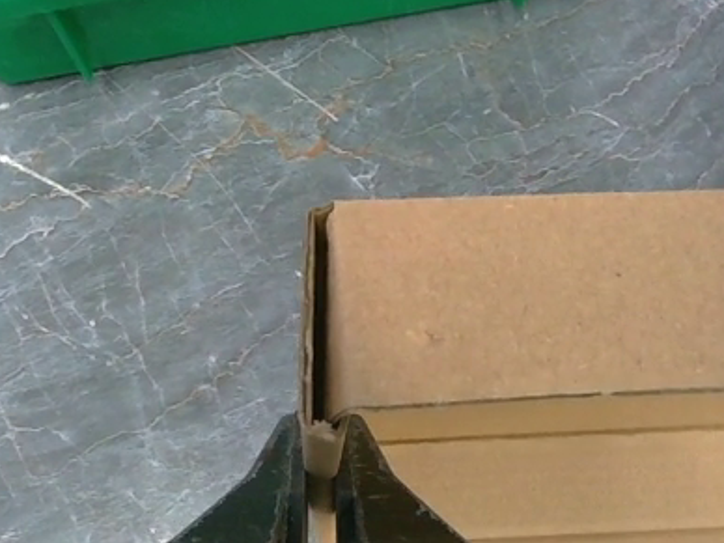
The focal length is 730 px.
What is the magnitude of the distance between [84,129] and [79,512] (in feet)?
0.425

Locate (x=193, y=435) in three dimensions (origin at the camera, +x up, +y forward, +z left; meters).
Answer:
(-0.051, 0.222, 0.053)

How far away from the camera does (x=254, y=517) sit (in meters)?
0.091

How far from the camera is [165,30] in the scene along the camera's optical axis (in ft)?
0.800

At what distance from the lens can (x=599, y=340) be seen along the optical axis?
8.8cm

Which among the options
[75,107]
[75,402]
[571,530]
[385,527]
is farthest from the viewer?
[75,107]

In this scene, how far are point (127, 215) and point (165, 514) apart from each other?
9.9 centimetres

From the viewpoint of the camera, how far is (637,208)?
0.097m

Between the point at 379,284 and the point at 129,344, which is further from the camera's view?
the point at 129,344

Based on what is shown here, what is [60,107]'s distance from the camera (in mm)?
258

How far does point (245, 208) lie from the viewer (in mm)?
247

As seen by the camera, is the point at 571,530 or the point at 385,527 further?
the point at 571,530

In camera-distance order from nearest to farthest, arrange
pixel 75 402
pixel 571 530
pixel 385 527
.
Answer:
pixel 385 527 → pixel 571 530 → pixel 75 402

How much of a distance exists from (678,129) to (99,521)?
0.230 meters

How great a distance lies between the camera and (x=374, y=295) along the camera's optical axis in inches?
3.57

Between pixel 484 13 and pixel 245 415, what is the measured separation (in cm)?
16.6

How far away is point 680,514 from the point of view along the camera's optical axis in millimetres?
206

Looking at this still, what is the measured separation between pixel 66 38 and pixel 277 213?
0.083 metres

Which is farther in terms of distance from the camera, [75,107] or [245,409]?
[75,107]

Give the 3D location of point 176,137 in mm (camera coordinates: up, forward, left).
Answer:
(46, 255, 64)

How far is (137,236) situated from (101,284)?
0.020 m

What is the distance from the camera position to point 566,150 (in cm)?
25.7

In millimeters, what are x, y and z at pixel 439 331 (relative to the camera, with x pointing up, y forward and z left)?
(-7, 89, -9)
